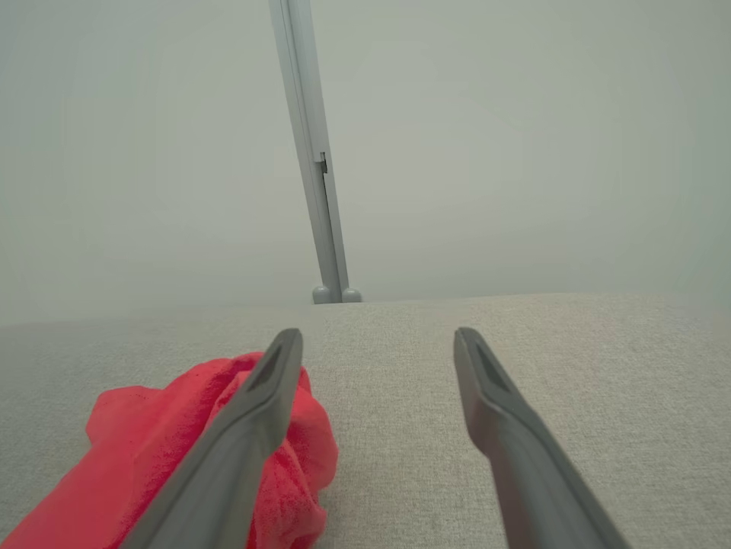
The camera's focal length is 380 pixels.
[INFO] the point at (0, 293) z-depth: 88.6 centimetres
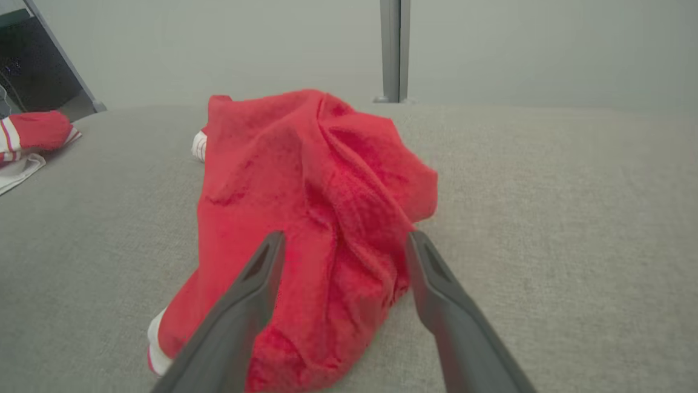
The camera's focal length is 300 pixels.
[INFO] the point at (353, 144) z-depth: 13.0 centimetres
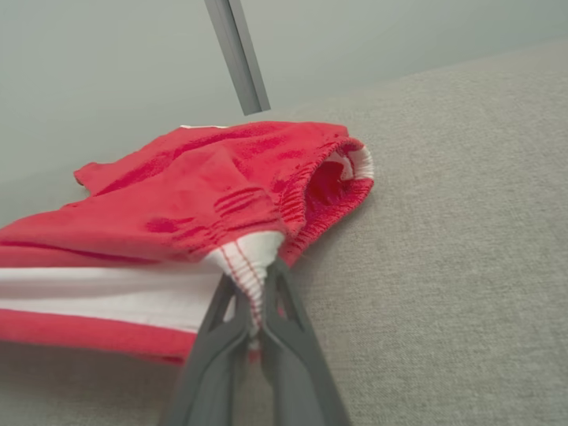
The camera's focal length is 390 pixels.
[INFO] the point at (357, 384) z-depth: 16.1 centimetres
